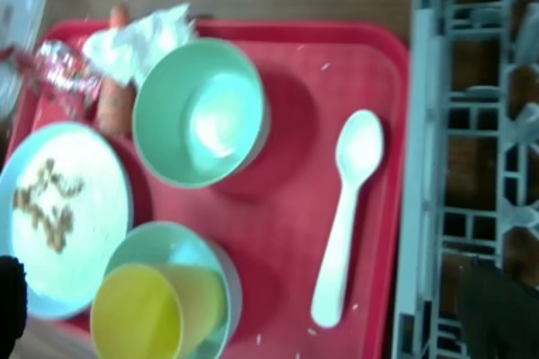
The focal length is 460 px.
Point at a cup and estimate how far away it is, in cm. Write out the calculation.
Position in the image: (158, 309)
Edge pixels: (92, 315), (224, 315)
Span in pixels = 224 - 92 = 132 px
Actual span: about 9.1 cm
Depth = focal length * actual span / span in pixels = 460 * 9.1 / 132 = 31.7 cm
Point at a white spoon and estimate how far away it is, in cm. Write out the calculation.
Position in the image: (359, 148)
Edge pixels: (316, 321), (369, 112)
Span in pixels = sqrt((369 - 316)^2 + (321 - 112)^2) = 216 px
Actual span: about 15.5 cm
Depth = focal length * actual span / span in pixels = 460 * 15.5 / 216 = 33.0 cm
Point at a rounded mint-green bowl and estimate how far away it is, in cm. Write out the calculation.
Position in the image: (199, 113)
Edge pixels: (169, 54), (229, 174)
Span in pixels = sqrt((229 - 169)^2 + (174 - 54)^2) = 134 px
Actual span: about 11.2 cm
Depth = focal length * actual span / span in pixels = 460 * 11.2 / 134 = 38.4 cm
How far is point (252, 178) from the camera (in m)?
0.377
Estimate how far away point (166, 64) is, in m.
0.385
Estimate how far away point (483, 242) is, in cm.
28.7
